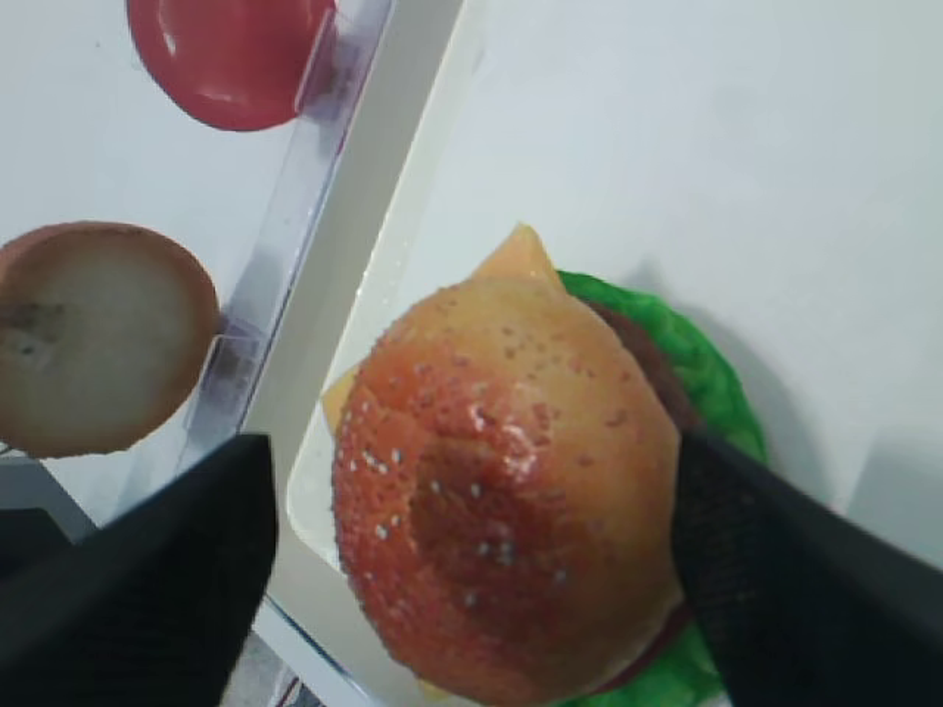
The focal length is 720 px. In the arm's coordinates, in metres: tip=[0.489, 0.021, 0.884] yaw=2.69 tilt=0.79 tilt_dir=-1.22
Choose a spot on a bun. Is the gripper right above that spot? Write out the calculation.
Bun: at (109, 310)
Where the gripper would land: (511, 474)
Offset right in the picture ≈ -0.196 m
Offset up in the picture ≈ 0.052 m
Picture right, in the arm's axes = (cos(yaw), sin(yaw)) = (cos(2.69), sin(2.69)) = (-0.900, 0.436)
Picture up, in the arm's axes = (-sin(yaw), cos(yaw)) = (-0.436, -0.900)
Move = offset right × picture right + offset up × picture up = -0.196 × (-0.900, 0.436) + 0.052 × (-0.436, -0.900) = (0.154, -0.132) m
Goal = tip + move = (0.489, 0.021) + (0.154, -0.132) = (0.643, -0.111) m
Distance to move = √(0.154² + (-0.132)²) = 0.203 m
Lined up (within 0.02 m)? 0.203 ≥ 0.02, so no
